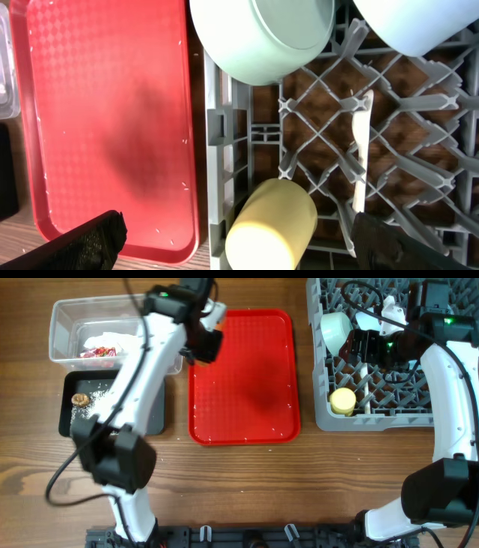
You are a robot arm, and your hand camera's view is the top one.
How far must you still advance to be level with the mint green bowl at (262, 34)? Answer: about 4 inches
How far sideways must you move the gripper to be aligned with the yellow cup at (273, 226)? Answer: right: 1 inch
how much the gripper must go left-right, up-down and front-back for touching the light blue bowl at (411, 23)? Answer: right: 4 inches, up: 3 inches, forward: 3 inches
Which vertical way does the arm shift, in its camera's picture, to aim straight at the mint green bowl at (262, 34)? Answer: up
Tell me the distance from the viewpoint to the yellow cup at (273, 226). Answer: about 7 inches
Should the TCP slide left or right to align with the mint green bowl at (262, 34)? Answer: right
Up or down from the gripper's aim in the wrist cam: how far to the yellow cup at (273, 226)? Answer: down: 3 inches
